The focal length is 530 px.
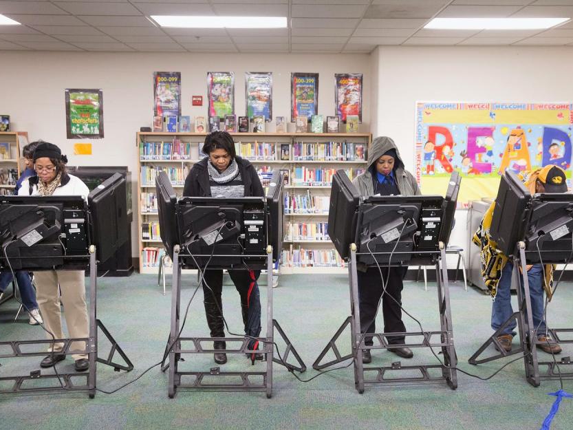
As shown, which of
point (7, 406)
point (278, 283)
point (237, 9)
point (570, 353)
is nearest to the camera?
point (7, 406)

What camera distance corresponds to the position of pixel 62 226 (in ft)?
10.0

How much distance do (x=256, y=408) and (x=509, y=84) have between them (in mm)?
4986

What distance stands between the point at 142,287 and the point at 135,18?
9.42 feet

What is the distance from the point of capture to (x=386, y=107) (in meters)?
6.28

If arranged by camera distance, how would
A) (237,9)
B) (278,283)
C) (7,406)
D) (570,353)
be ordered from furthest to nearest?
1. (278,283)
2. (237,9)
3. (570,353)
4. (7,406)

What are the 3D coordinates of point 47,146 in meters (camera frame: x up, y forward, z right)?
(0.43, 3.43, -1.52)

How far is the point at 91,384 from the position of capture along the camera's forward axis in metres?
3.15

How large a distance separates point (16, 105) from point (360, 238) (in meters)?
5.66

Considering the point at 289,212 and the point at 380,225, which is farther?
the point at 289,212

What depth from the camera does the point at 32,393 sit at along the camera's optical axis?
3186 mm

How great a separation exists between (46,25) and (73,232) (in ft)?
11.0

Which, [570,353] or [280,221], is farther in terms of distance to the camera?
[570,353]

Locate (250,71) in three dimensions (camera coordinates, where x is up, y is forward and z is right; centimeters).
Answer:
(186, 691, -47)

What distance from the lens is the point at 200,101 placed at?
694cm

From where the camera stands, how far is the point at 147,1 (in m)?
4.52

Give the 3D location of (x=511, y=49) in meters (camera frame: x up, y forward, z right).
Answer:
(1.93, 6.15, 2.64)

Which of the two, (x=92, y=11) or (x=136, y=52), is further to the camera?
(x=136, y=52)

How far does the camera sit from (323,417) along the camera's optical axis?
9.60ft

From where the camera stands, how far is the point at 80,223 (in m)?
3.06

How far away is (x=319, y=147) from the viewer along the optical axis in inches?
262

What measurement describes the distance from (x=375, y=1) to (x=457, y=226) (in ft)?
9.98

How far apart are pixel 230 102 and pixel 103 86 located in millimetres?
1646
